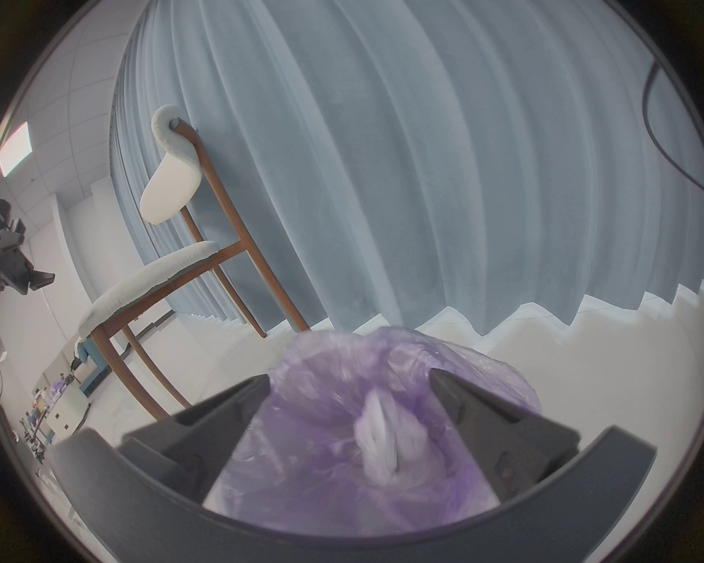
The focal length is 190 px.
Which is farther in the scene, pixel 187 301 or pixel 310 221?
pixel 187 301

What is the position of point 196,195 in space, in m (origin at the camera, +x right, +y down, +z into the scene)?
(-0.524, -0.292, 0.494)

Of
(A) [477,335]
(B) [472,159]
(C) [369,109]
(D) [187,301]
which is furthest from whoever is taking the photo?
(D) [187,301]

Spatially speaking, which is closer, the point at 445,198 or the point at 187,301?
the point at 445,198

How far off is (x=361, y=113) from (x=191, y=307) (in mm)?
1949

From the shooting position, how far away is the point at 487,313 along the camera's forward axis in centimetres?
33.7

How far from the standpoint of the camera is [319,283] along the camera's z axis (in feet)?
1.577

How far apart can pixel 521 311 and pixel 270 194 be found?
2.130ft

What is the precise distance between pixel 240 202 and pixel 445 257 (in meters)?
0.546

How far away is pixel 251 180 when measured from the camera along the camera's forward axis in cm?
43.3

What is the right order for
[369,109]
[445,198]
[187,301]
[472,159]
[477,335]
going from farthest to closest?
1. [187,301]
2. [477,335]
3. [445,198]
4. [369,109]
5. [472,159]

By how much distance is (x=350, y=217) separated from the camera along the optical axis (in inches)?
14.35

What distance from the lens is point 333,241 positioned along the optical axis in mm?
449

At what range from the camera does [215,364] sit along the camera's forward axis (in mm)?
713

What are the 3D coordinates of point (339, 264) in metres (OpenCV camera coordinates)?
(-0.028, -0.045, 0.471)

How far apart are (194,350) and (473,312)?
1.388 meters

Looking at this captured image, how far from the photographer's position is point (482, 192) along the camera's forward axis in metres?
0.240

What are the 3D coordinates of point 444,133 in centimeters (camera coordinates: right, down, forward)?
(16.0, -25.4, 25.2)

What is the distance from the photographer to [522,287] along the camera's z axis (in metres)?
0.337

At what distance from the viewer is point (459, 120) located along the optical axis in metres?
0.195

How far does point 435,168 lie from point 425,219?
3.97 inches

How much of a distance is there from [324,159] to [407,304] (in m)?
0.371

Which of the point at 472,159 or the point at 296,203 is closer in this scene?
the point at 472,159
